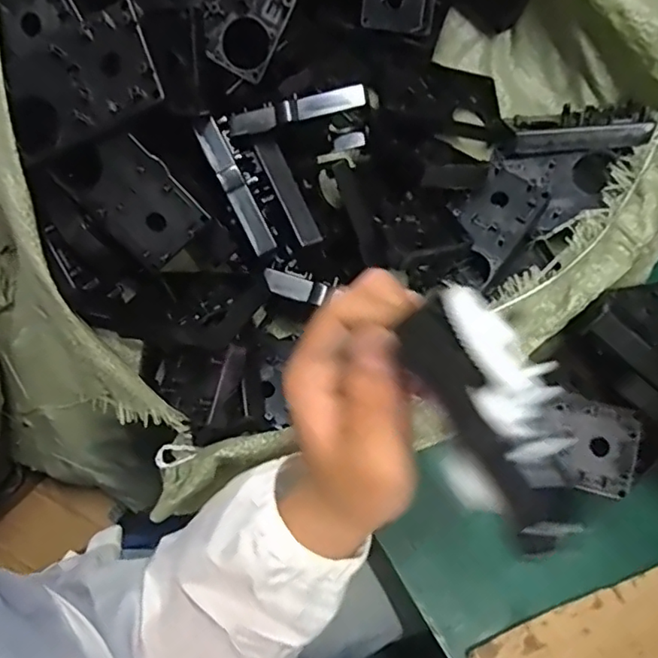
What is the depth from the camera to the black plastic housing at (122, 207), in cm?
36.7
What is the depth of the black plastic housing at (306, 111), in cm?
39.0
